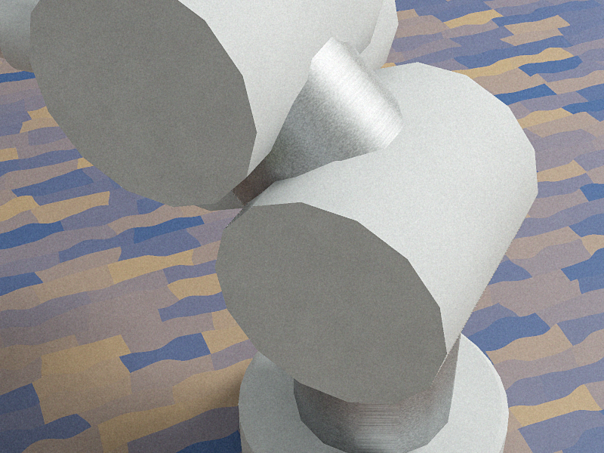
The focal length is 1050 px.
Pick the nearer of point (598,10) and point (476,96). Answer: Point (476,96).
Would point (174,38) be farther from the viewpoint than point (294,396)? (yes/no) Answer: No.
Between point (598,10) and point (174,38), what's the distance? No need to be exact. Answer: 649 millimeters.
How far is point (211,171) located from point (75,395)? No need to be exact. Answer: 232 millimeters.
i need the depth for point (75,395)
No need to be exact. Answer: 606 millimeters.
